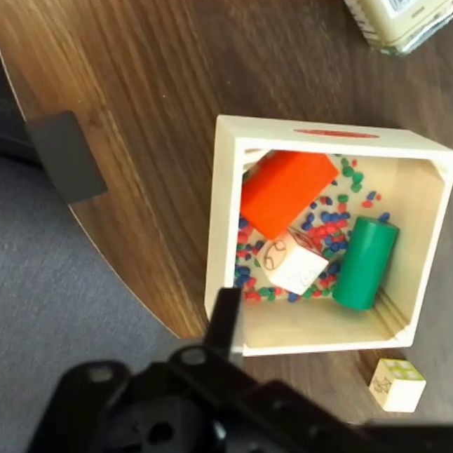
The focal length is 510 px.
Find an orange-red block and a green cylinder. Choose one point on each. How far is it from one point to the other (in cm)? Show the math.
Orange-red block: pixel (288, 190), depth ≈ 30.5 cm
Green cylinder: pixel (367, 264), depth ≈ 35.1 cm
Offset across the image ≈ 7.0 cm
Depth offset = 35.1 - 30.5 = 4.6 cm
Distance = √(offset across the image² + depth offset²) = √(7.0² + 4.6²) = 8.4 cm
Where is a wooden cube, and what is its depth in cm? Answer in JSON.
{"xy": [296, 264], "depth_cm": 33.0}
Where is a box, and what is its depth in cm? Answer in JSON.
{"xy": [424, 242], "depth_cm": 32.8}
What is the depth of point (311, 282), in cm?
34.2
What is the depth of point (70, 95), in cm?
28.4
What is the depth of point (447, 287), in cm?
41.4
